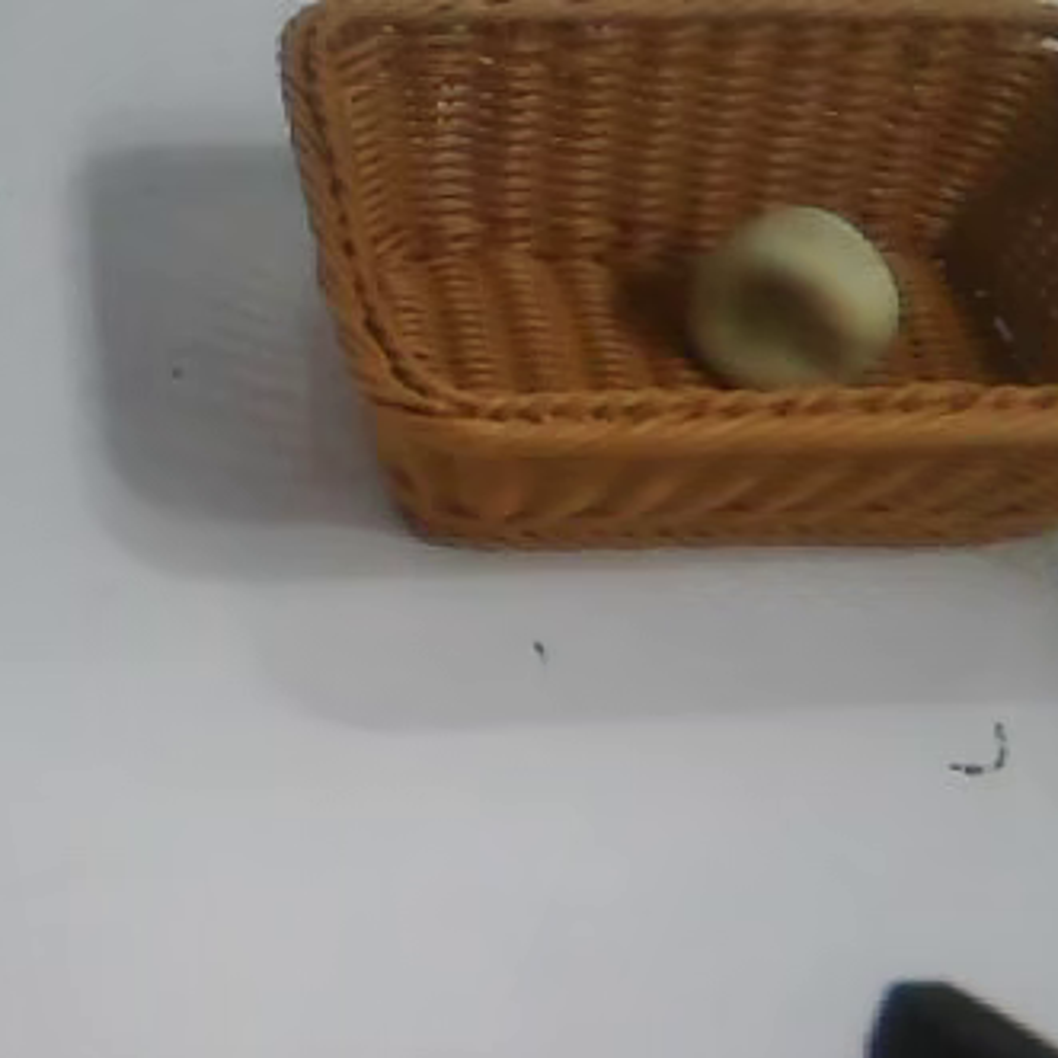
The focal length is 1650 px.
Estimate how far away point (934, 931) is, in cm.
39.1
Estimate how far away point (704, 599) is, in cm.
44.3
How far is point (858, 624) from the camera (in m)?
0.45
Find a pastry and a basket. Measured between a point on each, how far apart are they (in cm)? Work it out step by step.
Pastry: at (787, 295), depth ≈ 45.6 cm
Basket: at (692, 481), depth ≈ 40.1 cm
Gap in the image plane ≈ 7.1 cm
Depth gap = 45.6 − 40.1 = 5.5 cm
Straight-line distance = √(gap in the image plane² + depth gap²) = √(7.1² + 5.5²) = 9.0 cm
